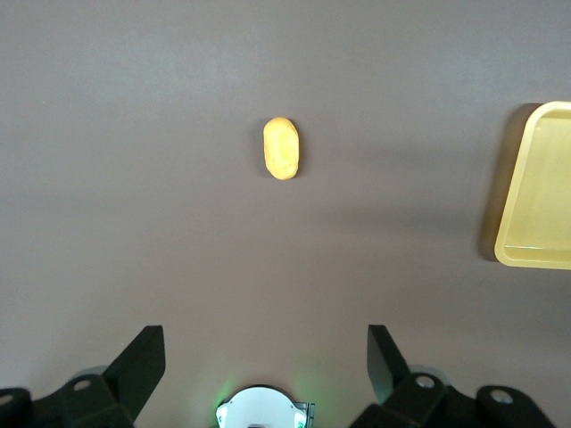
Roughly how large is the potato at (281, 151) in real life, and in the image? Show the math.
True size ≈ 9.3 cm
Edge pixels: (281, 117), (281, 179)
Size in pixels = 179 - 117 = 62 px
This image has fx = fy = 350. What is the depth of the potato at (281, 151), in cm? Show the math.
Distance = focal length × true size / size in pixels = 350 × 9.3 / 62 = 52.5 cm
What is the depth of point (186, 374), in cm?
71.8
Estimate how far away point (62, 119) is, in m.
0.57
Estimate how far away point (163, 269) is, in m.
0.64
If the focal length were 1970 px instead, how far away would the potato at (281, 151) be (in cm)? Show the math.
Distance = focal length × true size / size in pixels = 1970 × 9.3 / 62 = 295.5 cm
